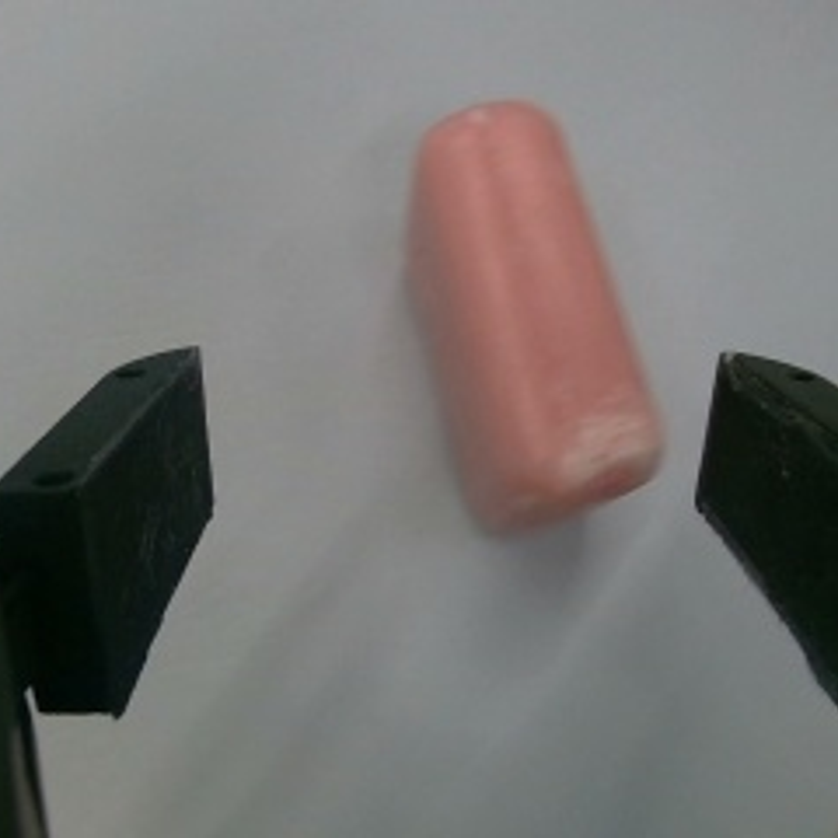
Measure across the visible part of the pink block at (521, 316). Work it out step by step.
Actual span ≈ 7.8 cm
Opposite edges: (462, 109), (578, 515)
Span in pixels = √((578 - 462)² + (515 - 109)²) = 422 px
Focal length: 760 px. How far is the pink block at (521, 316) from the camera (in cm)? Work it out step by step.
Distance from the camera = focal length · actual span / span in pixels = 760 · 7.8 / 422 = 14.0 cm
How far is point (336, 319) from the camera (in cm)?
18.4
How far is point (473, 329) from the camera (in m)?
0.133
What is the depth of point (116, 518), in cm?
8.1
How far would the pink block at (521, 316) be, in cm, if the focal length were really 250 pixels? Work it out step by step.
Distance from the camera = focal length · actual span / span in pixels = 250 · 7.8 / 422 = 4.6 cm
